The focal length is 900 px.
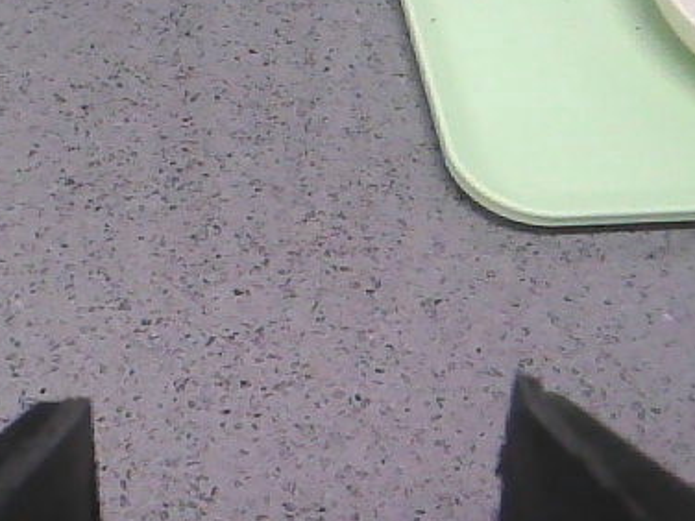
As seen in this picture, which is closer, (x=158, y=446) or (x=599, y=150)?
(x=158, y=446)

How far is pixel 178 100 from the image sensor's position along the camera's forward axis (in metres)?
0.346

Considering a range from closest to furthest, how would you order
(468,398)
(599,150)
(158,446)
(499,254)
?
(158,446) → (468,398) → (499,254) → (599,150)

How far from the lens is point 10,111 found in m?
0.332

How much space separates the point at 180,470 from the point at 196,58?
0.174 metres

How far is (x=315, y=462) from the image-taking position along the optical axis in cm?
26.8

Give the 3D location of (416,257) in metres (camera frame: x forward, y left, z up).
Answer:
(0.317, -0.024, 0.001)

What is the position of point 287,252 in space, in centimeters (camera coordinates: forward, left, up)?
(31.0, 2.1, 0.3)

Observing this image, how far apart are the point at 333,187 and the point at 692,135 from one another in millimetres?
148

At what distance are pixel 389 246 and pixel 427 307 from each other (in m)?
0.027

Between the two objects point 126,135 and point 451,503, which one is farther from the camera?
point 126,135

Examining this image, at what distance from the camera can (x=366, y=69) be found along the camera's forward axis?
1.214 feet

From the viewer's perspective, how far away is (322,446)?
0.889ft

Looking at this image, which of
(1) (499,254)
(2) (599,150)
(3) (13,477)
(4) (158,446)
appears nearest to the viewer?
(3) (13,477)

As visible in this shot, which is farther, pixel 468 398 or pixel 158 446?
pixel 468 398

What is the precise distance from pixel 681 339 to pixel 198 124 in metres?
0.187

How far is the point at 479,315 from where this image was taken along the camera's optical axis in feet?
1.004

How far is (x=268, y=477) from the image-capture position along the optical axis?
26.3 centimetres

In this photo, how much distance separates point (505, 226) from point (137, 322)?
0.135 m

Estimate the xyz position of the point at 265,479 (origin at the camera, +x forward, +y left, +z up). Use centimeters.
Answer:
(26.2, 2.4, -6.3)

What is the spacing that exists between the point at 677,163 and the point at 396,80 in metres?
0.113

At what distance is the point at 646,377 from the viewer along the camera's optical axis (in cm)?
30.1

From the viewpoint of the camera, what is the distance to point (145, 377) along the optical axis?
276 mm
